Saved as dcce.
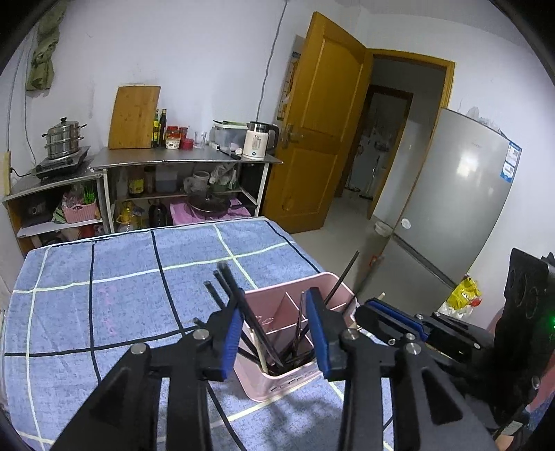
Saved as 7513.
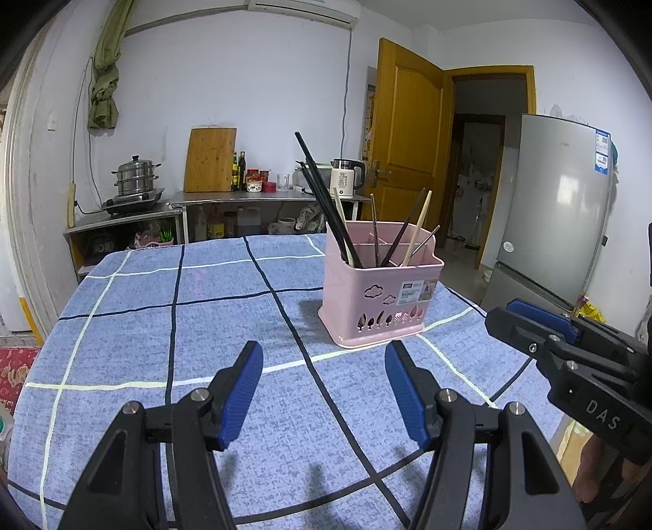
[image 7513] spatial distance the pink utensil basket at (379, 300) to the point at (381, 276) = 3.4 centimeters
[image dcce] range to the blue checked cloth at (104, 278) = 32.5 centimeters
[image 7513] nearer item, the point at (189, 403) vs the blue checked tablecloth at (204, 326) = The point at (189, 403)
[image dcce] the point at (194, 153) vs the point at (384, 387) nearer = The point at (384, 387)
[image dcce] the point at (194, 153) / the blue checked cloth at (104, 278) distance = 105.9 centimeters
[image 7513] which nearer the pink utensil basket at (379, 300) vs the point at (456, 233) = The pink utensil basket at (379, 300)
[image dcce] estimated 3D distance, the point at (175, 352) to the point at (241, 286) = 35.6 centimeters
